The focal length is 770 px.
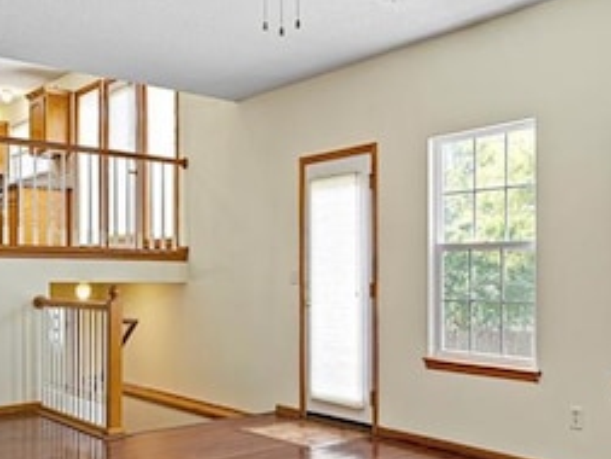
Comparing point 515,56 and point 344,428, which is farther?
point 344,428

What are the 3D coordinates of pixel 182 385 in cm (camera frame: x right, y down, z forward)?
(-118, 155, 784)

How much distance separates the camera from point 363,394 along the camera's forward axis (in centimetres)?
571

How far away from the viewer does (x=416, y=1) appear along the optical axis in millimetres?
4478

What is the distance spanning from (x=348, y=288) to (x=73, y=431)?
2.34 meters

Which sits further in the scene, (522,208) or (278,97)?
(278,97)

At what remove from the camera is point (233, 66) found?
6.02 meters

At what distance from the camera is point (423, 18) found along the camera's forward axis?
478 cm

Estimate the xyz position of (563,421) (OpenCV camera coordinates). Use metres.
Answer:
(1.48, 1.10, 4.17)

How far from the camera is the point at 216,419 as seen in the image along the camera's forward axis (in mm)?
6907

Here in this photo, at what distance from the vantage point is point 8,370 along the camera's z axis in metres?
6.94

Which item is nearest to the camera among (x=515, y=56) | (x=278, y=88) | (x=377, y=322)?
(x=515, y=56)

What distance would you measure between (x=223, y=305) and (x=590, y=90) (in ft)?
13.8

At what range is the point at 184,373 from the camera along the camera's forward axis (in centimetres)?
781

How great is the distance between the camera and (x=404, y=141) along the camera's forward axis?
5420mm

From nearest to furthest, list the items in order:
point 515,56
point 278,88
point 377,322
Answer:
point 515,56 < point 377,322 < point 278,88

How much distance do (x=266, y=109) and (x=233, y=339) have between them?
2088 millimetres

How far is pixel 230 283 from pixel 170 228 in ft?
3.55

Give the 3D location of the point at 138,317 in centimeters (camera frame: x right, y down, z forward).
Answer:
(-174, 96, 862)

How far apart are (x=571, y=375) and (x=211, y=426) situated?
9.83ft

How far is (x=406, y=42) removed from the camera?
5.31 m

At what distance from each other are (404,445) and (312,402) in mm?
1161

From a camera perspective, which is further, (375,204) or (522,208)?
(375,204)
